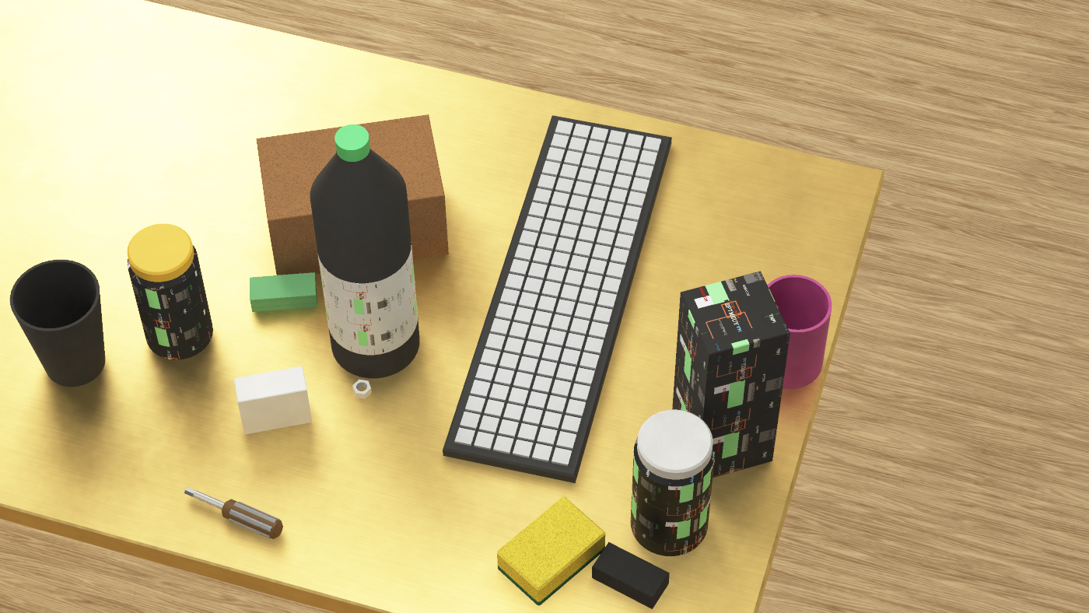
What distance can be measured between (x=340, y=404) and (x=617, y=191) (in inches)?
14.65

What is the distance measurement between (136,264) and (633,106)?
1.456m

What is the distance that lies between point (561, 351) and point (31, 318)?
514mm

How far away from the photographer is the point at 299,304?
7.418 ft

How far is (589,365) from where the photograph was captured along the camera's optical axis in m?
2.202

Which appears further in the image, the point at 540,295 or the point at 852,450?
the point at 852,450

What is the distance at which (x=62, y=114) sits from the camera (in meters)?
2.421

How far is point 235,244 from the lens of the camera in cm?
231.5

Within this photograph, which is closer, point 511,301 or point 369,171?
point 369,171

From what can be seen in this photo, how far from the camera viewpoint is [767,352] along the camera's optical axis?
1998mm

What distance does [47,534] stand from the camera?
3.012 m

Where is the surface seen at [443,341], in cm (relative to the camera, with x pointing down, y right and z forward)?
(3.4, -10.0, 224.1)

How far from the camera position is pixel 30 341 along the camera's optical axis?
7.061 ft

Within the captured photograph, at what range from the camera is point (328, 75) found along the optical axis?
2452mm

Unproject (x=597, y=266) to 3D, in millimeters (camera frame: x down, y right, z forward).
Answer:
(-40, 53, 2274)

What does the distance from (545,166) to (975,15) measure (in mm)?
1421

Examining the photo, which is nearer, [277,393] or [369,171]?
[369,171]

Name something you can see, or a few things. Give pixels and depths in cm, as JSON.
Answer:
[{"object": "jar", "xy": [672, 482], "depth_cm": 198.9}, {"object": "block", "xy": [630, 575], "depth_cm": 205.8}]
